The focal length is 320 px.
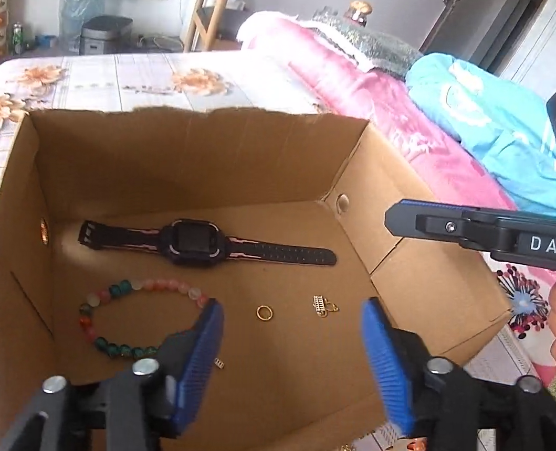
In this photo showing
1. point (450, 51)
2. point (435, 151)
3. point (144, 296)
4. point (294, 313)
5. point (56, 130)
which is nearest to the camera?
point (56, 130)

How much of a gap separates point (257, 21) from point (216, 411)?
2.904 ft

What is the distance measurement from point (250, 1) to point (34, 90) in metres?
1.884

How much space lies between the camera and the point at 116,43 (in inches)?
49.08

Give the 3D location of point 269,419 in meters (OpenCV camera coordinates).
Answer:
(-0.007, 0.135, 0.195)

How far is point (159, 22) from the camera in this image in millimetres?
1596

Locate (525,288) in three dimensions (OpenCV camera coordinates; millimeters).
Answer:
(342, 89, 345)

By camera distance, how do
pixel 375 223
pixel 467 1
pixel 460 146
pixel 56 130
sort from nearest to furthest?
pixel 56 130 < pixel 375 223 < pixel 460 146 < pixel 467 1

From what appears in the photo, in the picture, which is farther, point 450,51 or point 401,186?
point 450,51

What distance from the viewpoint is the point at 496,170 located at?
1.909 feet

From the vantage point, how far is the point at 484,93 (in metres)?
0.674

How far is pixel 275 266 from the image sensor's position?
28.5 cm

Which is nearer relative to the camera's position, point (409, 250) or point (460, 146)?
point (409, 250)

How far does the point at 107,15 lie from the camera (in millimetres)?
1260

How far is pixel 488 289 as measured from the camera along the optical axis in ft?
0.658

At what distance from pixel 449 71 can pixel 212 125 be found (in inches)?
30.82

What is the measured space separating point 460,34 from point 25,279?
3660mm

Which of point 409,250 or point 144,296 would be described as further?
point 409,250

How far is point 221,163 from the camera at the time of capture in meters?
0.266

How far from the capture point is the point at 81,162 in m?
0.203

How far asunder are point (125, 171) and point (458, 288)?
0.278 meters

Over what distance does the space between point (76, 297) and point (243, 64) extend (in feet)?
1.702

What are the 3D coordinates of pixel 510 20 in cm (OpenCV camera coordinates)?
(254.1, -230.7, 232.3)
